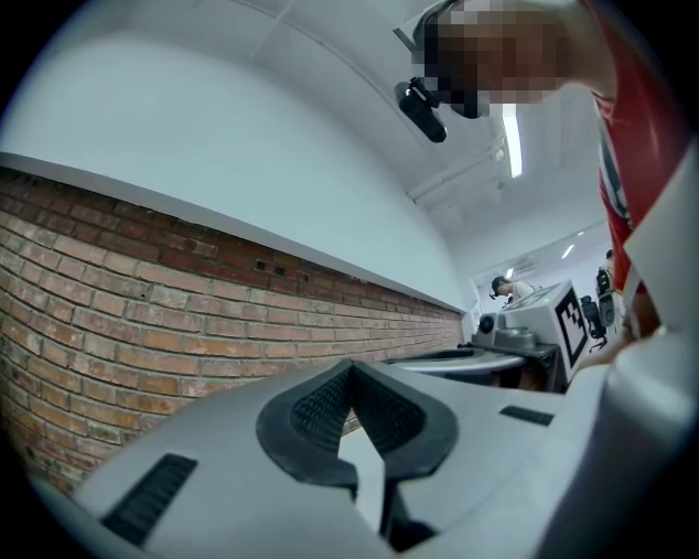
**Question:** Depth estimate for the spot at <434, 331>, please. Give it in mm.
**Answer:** 1556 millimeters

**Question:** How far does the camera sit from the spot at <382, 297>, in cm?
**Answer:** 105.7 centimeters

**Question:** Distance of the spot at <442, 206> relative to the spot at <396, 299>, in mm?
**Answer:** 2372 millimeters

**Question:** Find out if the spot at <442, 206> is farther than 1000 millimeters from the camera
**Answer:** yep

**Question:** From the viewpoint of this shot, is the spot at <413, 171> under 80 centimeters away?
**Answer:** nope

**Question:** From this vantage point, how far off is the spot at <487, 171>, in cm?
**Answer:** 185.8 centimeters

